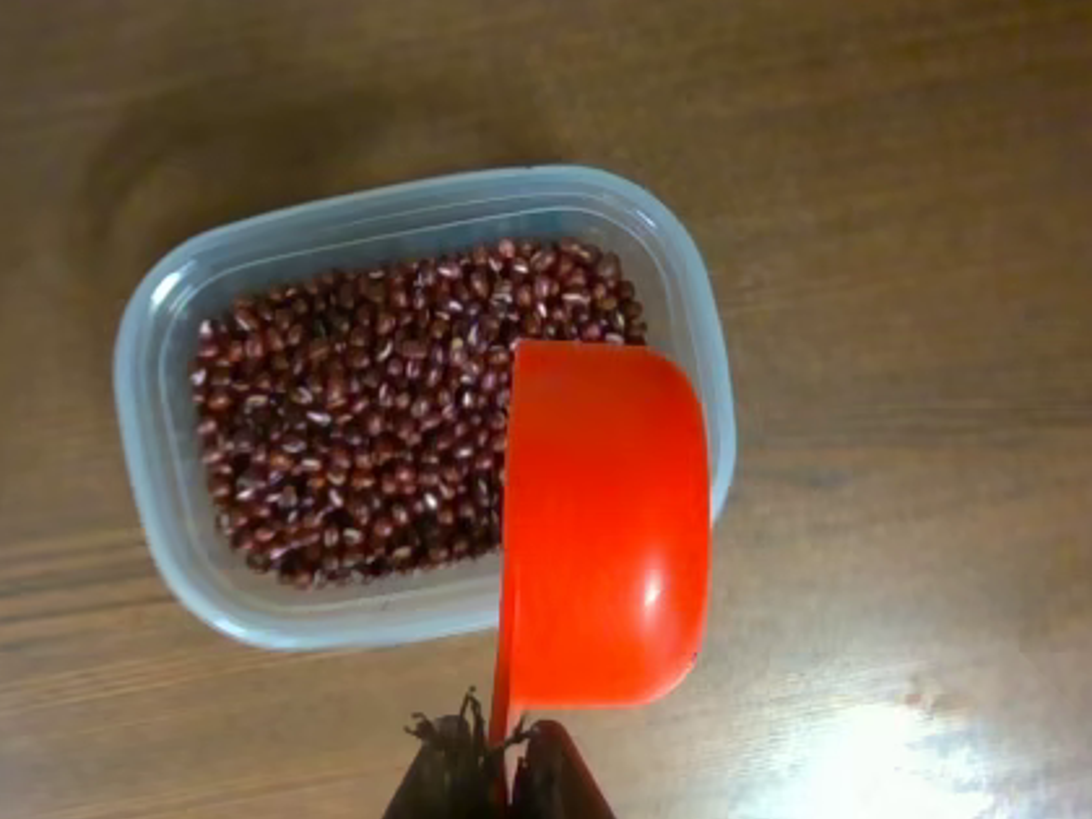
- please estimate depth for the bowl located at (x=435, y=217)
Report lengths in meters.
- Approx. 0.227 meters.
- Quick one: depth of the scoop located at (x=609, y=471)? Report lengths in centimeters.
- Approx. 10.9 centimeters.
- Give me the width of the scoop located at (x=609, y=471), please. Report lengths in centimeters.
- Approx. 2.7 centimeters.
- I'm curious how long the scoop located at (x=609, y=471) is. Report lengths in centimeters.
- Approx. 5.1 centimeters.
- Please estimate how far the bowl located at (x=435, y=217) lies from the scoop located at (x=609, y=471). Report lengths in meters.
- Approx. 0.139 meters.
